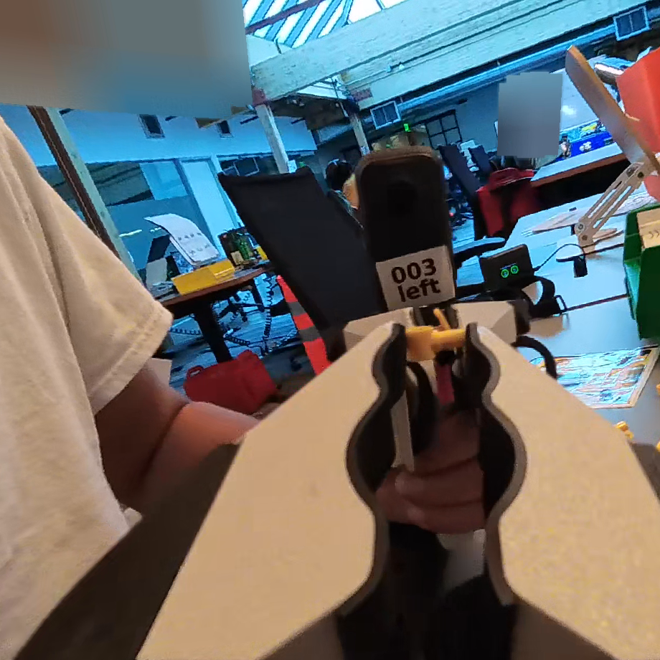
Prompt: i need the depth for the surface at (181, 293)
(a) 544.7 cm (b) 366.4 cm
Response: b

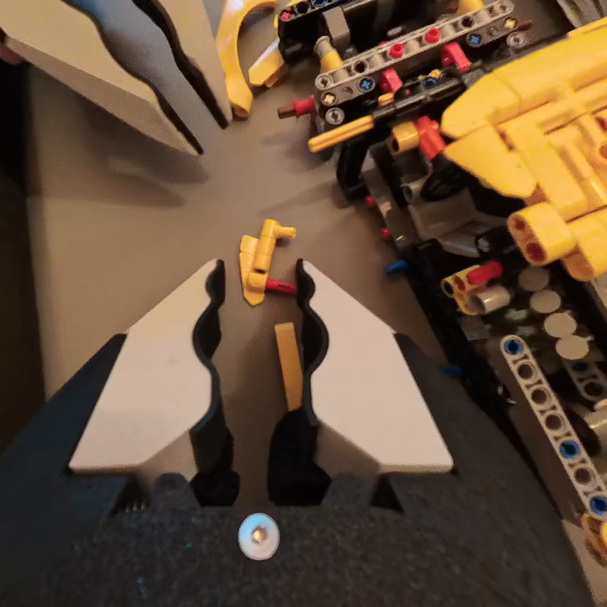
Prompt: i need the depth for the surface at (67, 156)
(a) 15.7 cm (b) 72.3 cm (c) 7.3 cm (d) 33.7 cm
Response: a

